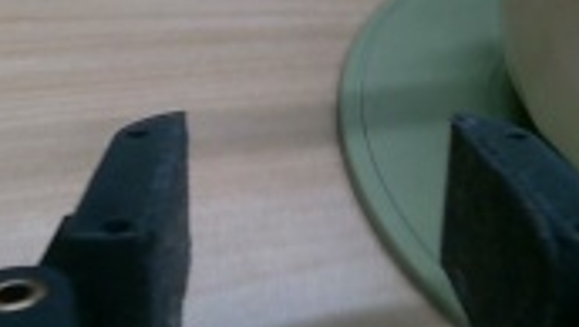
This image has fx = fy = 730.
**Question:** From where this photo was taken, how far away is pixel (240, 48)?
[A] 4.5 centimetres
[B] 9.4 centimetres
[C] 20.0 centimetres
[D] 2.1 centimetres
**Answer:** C

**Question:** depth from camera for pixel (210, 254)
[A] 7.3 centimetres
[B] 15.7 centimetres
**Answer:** B

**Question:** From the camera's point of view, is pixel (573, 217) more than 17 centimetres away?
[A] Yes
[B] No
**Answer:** B

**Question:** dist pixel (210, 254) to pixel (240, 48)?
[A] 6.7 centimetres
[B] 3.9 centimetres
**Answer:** A

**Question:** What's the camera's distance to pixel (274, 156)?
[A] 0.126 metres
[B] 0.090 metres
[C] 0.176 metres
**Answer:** C

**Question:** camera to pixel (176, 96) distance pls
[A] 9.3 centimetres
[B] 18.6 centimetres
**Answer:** B

